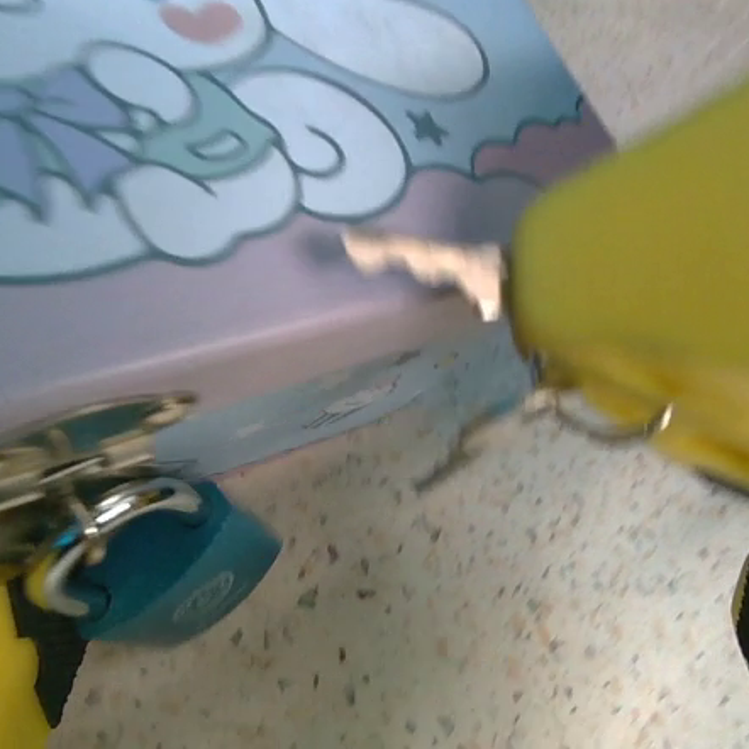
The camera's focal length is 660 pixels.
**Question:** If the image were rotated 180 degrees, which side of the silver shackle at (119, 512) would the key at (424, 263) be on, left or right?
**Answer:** left

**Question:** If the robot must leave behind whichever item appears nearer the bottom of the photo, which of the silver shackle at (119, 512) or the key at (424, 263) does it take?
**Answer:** the key

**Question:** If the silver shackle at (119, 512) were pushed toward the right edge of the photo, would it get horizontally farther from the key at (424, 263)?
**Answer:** no

